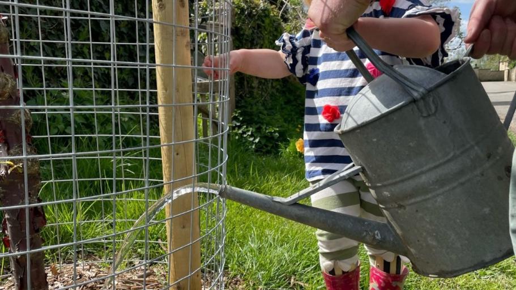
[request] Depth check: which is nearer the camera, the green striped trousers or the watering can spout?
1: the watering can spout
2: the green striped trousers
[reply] 1
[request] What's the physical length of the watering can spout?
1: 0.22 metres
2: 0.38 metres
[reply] 2
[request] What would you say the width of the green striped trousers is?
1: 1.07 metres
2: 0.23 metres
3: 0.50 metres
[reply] 2
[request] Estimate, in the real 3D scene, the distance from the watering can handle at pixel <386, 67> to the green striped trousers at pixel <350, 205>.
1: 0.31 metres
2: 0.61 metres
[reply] 2
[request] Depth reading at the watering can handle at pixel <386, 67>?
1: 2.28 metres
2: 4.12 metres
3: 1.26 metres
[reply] 3
